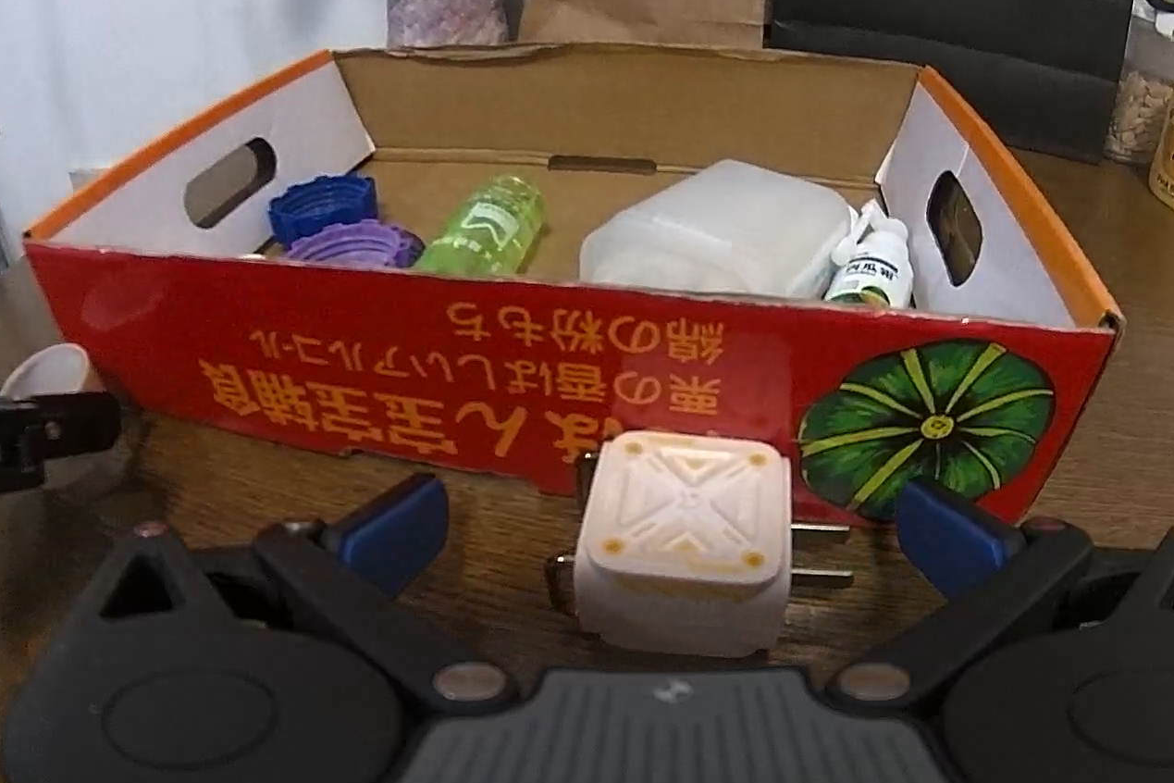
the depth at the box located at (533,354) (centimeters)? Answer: 14.9 cm
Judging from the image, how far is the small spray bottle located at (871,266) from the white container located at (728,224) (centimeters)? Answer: 5.3 cm
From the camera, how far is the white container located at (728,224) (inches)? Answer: 8.6 in
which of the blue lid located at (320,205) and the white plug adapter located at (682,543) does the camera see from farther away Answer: the blue lid
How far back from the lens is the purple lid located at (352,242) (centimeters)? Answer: 24.8 cm
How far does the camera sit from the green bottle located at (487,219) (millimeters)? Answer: 246 mm
